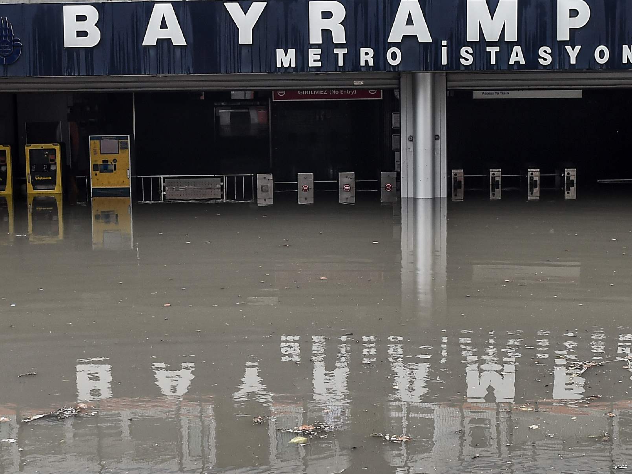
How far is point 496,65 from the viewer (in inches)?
856

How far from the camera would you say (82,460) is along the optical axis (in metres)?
7.23

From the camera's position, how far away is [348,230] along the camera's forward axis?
61.7 ft

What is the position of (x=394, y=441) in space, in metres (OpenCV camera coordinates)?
(0.50, 1.30, 7.52)

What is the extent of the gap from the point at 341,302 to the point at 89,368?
11.4 feet

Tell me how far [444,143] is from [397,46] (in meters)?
2.26

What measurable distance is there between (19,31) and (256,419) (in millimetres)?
15671

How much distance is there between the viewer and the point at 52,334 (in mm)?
10810

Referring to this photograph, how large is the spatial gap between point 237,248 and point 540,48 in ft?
26.7

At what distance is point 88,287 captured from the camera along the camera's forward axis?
13.4 meters

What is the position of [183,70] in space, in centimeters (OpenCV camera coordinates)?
(-249, -312, 2193)

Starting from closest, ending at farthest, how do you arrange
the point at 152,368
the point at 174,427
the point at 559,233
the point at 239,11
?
the point at 174,427, the point at 152,368, the point at 559,233, the point at 239,11

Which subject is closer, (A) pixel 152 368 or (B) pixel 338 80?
(A) pixel 152 368

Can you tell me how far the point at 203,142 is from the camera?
26.9m

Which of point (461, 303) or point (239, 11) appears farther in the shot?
point (239, 11)

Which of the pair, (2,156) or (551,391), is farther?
(2,156)

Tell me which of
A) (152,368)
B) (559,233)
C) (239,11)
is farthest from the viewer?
(239,11)

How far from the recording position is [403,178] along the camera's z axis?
908 inches

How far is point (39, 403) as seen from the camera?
847 centimetres

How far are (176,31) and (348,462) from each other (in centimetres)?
1576

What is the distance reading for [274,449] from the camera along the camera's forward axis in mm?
7394

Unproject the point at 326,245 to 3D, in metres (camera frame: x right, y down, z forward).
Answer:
(0.16, 0.12, 16.90)

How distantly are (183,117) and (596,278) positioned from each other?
14948 mm
